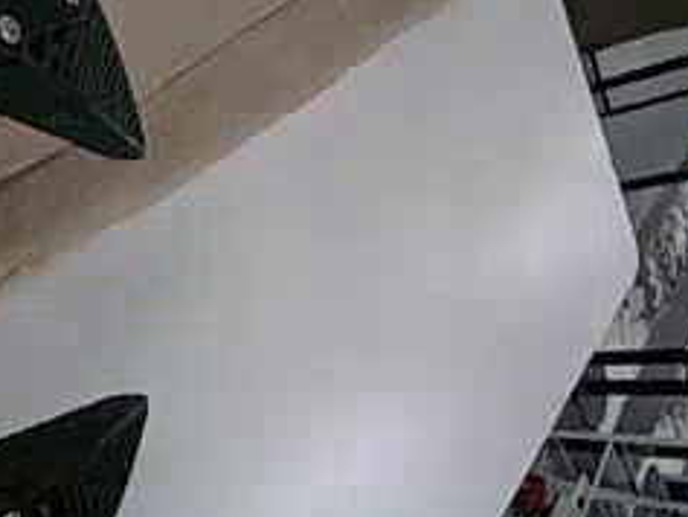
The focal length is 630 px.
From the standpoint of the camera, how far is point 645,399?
9.548 ft

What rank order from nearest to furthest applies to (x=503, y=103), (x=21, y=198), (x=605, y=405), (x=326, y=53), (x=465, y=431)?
1. (x=21, y=198)
2. (x=326, y=53)
3. (x=465, y=431)
4. (x=503, y=103)
5. (x=605, y=405)

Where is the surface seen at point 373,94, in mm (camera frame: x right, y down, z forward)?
(23, -124, 479)

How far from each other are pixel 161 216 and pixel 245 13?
14.0cm

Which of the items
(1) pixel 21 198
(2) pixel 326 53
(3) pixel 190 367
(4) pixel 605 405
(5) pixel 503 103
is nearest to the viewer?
(1) pixel 21 198

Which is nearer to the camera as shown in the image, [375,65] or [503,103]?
[375,65]

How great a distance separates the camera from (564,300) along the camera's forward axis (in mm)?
665

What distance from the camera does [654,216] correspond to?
3.298 meters

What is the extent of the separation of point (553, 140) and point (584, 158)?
81 millimetres

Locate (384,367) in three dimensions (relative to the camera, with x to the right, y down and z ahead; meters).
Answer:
(0.030, 0.078, 0.451)

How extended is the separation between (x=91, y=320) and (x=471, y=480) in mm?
338

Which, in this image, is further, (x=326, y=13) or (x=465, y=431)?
(x=465, y=431)

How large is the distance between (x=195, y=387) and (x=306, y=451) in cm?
8.9

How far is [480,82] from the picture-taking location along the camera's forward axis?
1.946 ft

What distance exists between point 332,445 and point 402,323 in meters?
0.109

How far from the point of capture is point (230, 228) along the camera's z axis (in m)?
0.374

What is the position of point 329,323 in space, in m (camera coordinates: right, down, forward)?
(-0.009, 0.044, 0.419)

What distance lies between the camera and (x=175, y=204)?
1.148ft

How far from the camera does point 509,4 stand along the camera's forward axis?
0.655 m

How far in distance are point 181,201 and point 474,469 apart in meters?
0.328

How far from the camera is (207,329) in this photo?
354mm

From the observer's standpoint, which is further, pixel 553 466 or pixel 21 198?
pixel 553 466

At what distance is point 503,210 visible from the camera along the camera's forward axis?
23.39 inches
